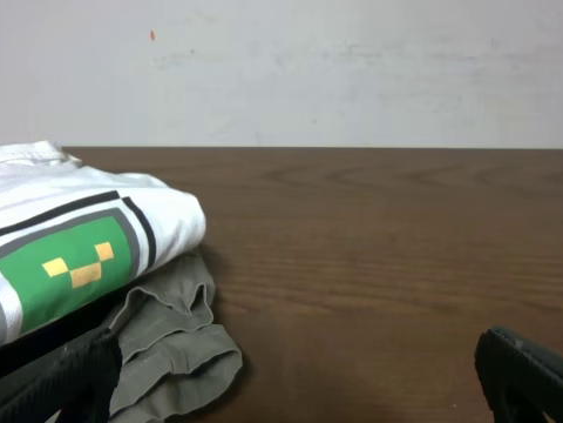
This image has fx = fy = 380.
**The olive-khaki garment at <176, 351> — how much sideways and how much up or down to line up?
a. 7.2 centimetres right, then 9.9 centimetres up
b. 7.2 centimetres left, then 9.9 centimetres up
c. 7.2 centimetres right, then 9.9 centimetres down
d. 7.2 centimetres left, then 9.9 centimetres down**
d

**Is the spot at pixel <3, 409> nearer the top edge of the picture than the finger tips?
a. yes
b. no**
b

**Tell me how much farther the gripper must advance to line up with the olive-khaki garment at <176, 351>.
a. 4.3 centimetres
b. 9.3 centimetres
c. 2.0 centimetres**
b

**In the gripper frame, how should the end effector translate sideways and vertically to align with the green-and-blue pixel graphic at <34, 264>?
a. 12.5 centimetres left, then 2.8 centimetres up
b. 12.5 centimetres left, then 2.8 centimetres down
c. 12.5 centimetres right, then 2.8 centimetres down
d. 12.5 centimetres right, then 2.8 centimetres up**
b

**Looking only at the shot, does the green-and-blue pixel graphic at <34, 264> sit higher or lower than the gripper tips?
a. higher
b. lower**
a

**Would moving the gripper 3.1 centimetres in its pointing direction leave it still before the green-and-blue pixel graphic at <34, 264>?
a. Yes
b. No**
a

